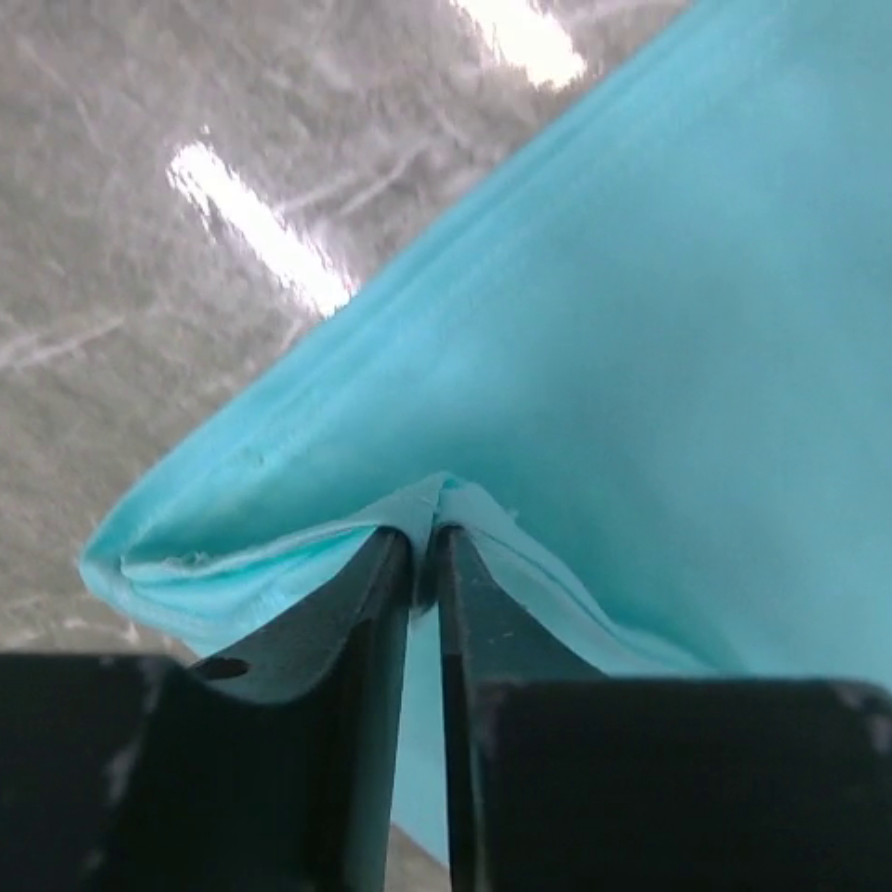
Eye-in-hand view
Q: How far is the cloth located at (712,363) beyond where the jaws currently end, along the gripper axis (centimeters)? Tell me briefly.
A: 5.1 centimeters from the fingertips.
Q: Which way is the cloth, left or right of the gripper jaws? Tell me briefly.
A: Right, that's it.
